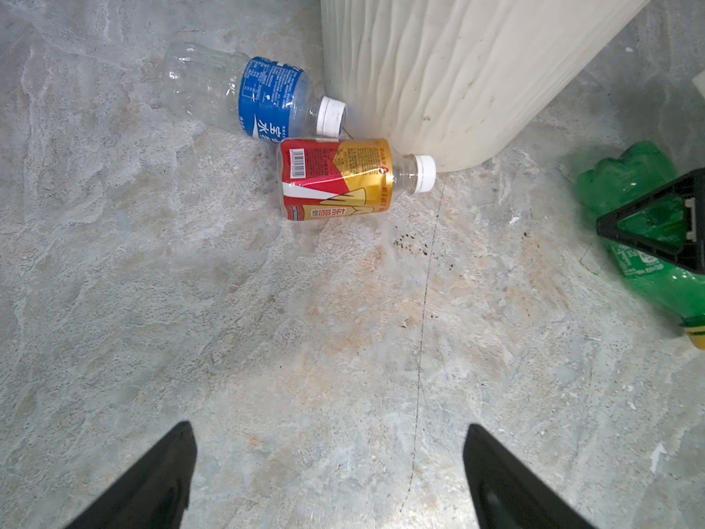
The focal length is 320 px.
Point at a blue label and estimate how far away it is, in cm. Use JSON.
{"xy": [271, 79], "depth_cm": 26.2}
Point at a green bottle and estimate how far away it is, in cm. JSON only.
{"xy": [623, 179], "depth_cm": 27.0}
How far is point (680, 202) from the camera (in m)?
0.242
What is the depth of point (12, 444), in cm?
23.7
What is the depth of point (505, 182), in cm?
31.4
